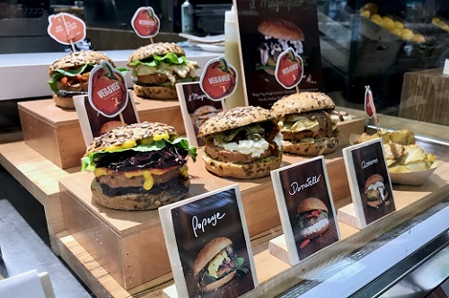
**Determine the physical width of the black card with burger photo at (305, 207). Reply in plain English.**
The true width of the black card with burger photo at (305, 207) is 2.4 inches.

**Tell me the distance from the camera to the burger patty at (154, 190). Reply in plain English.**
Along the camera's viewing axis, the burger patty at (154, 190) is 29.5 inches out.

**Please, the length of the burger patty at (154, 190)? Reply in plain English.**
The longest measurement of the burger patty at (154, 190) is around 3.7 inches.

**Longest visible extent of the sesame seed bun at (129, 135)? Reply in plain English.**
In real life, the sesame seed bun at (129, 135) is about 3.9 inches long.

